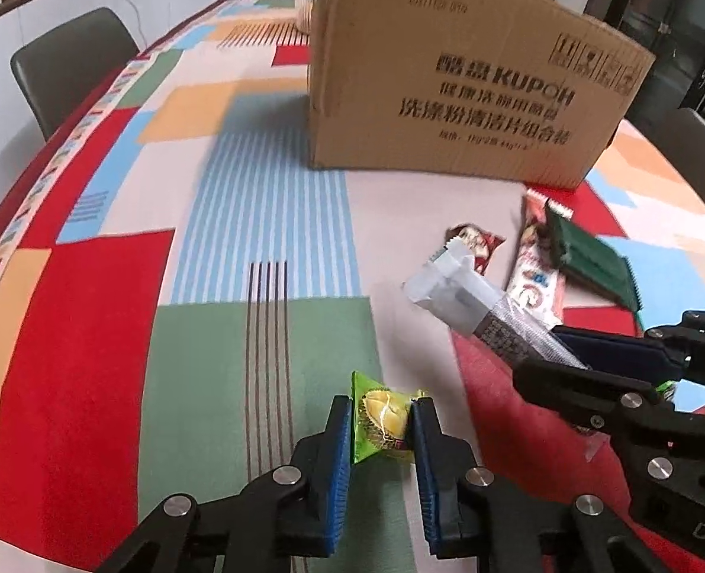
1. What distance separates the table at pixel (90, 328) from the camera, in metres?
0.154 m
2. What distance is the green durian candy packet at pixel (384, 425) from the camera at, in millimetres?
108 mm
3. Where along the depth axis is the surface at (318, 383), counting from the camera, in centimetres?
15.2 cm
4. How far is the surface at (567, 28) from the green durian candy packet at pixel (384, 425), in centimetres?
23.8 cm
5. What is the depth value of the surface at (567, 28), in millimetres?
150 mm
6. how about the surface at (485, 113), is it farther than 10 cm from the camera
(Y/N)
Y
